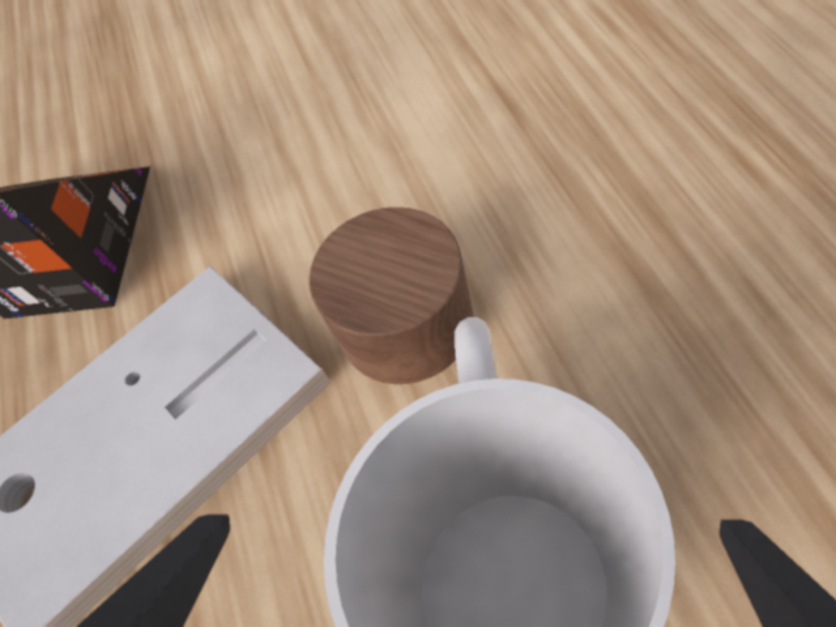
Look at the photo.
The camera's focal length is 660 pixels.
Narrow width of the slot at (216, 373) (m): 0.008 m
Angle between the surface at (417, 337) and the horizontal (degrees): 90°
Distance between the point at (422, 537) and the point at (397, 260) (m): 0.091 m
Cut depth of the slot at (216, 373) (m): 0.004 m
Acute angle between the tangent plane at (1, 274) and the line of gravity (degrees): 0°
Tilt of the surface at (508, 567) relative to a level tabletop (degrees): 0°
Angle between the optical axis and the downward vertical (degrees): 32°
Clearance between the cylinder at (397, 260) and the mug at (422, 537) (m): 0.015 m
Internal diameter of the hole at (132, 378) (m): 0.006 m
